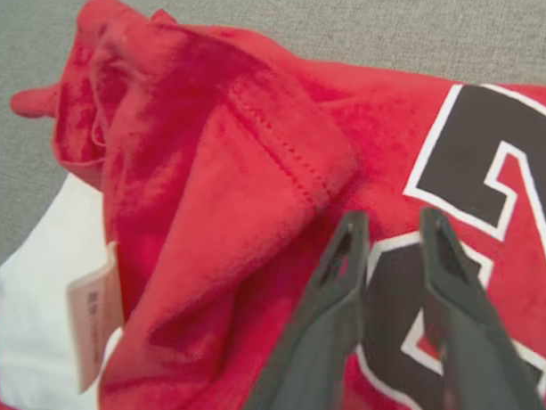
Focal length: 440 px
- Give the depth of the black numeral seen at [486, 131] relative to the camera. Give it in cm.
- 10.8 centimetres
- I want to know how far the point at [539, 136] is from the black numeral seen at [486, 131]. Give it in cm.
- 1.4 centimetres
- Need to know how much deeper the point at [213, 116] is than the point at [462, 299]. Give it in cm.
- 4.5 centimetres
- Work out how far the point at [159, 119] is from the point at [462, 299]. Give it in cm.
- 8.5 centimetres
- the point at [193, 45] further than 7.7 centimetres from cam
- yes
